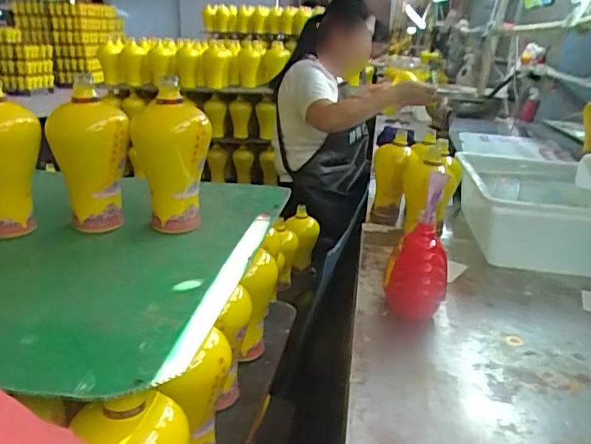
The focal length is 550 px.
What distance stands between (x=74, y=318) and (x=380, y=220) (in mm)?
908

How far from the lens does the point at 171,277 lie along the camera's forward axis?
0.648m

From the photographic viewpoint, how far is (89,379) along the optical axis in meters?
0.452

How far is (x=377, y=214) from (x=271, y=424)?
55.0cm

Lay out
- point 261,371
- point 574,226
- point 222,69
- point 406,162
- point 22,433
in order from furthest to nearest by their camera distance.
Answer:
1. point 222,69
2. point 406,162
3. point 574,226
4. point 261,371
5. point 22,433

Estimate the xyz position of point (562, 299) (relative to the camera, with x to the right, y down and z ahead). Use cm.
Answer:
(49.8, 14.4, 103.3)

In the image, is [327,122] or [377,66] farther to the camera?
[377,66]

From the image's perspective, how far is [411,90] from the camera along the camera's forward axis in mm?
1364

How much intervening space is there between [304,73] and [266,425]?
810 millimetres

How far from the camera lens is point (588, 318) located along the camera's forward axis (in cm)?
96.5

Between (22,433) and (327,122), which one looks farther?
(327,122)

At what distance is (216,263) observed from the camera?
0.698m

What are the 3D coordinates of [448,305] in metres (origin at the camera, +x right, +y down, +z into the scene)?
(0.269, 0.147, 0.976)

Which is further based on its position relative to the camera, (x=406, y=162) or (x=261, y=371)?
(x=406, y=162)

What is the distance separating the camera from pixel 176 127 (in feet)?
2.237

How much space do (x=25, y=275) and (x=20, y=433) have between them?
433mm

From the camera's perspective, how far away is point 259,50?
1696 millimetres

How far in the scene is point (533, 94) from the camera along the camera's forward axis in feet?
8.123

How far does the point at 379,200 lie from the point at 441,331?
48.6 cm

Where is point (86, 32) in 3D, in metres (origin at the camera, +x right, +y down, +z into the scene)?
(-0.503, -0.456, 1.337)

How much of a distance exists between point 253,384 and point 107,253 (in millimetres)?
298

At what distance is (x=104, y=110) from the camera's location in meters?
0.673

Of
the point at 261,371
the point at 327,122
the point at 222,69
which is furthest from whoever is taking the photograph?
the point at 222,69
